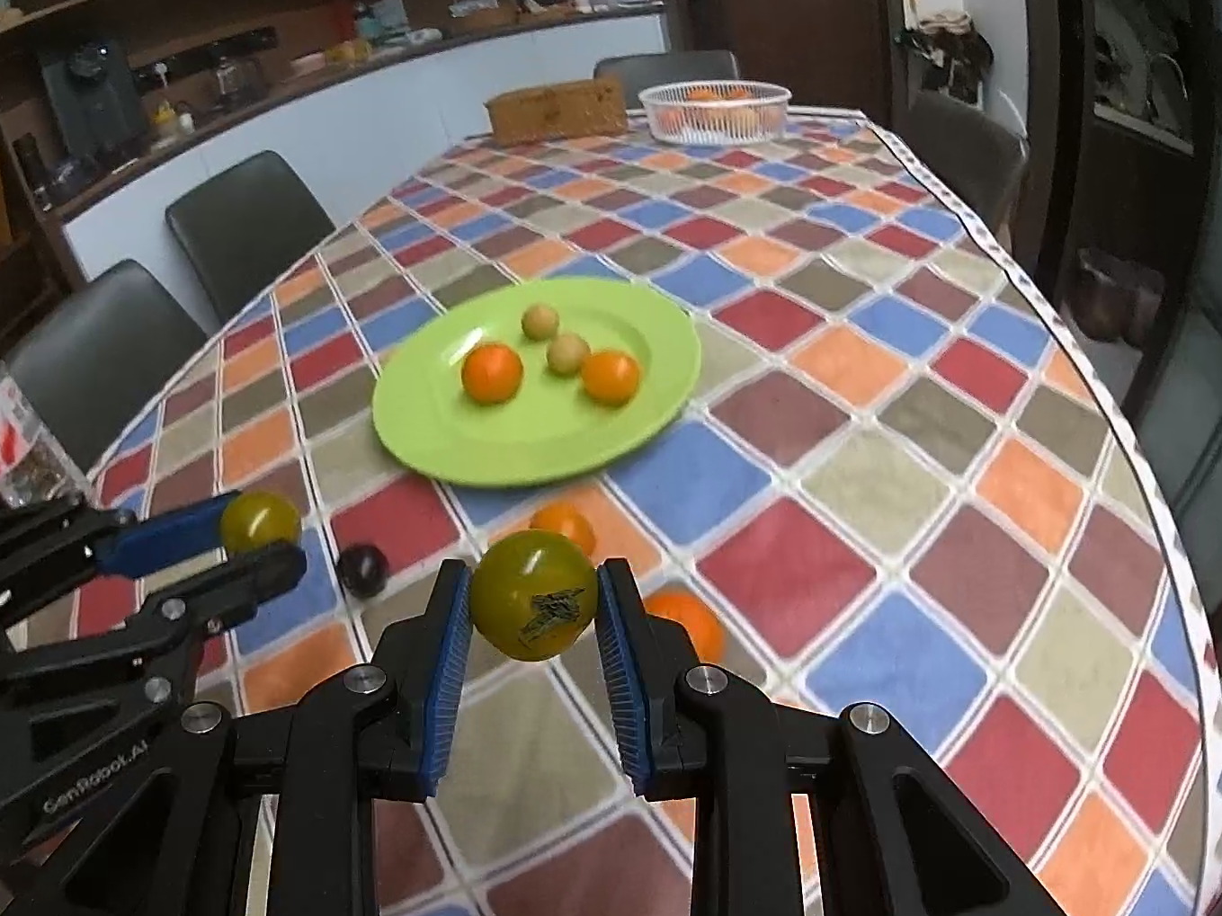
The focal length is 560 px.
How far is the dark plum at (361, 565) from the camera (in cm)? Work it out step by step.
Physical size ≈ 2.8 cm
Endpoints: (350, 544), (376, 595)
Size in pixels = √((376 − 350)² + (595 − 544)²) = 57 px
Depth = focal length × physical size ÷ size in pixels = 560 × 2.8 ÷ 57 = 27.5 cm
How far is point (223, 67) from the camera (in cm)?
126.5
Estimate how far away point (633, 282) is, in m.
0.454
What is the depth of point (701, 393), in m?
0.332
